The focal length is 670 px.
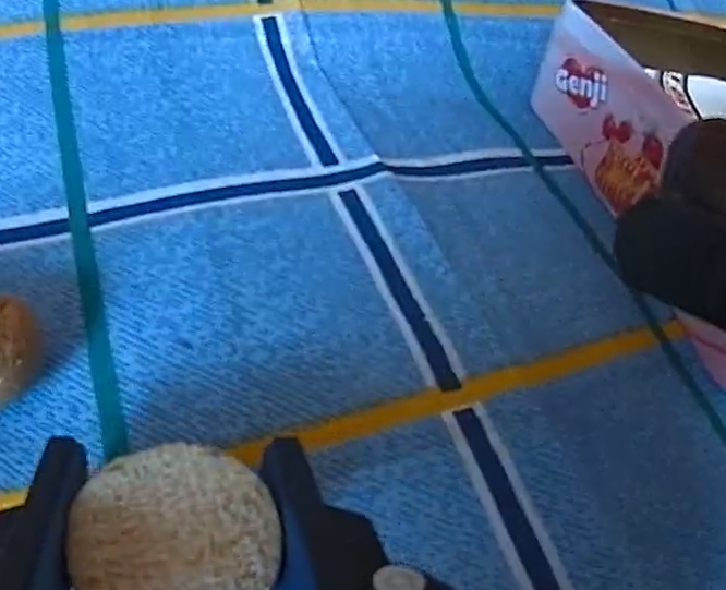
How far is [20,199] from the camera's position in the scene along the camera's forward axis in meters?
0.17

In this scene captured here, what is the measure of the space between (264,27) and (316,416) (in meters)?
0.15

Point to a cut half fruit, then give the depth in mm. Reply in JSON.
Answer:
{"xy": [176, 542], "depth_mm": 91}

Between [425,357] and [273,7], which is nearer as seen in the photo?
[425,357]

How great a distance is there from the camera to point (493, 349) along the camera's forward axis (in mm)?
170

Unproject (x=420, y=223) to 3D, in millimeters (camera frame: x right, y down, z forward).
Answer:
(17, -21, 194)

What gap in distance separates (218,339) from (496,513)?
7.6cm

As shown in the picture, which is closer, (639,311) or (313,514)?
(313,514)

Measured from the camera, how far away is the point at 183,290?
0.532 ft

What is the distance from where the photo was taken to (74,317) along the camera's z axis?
5.98 inches

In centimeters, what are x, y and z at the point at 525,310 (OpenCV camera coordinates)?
(4.6, 0.4, 18.2)

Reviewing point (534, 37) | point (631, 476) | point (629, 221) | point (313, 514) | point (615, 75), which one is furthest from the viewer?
point (534, 37)

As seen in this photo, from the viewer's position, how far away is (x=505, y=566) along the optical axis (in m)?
0.13

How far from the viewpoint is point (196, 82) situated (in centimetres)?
21.1

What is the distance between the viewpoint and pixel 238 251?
0.570 feet

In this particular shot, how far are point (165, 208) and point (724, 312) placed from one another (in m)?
0.14

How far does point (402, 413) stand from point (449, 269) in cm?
5.0

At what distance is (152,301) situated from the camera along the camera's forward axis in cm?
15.8
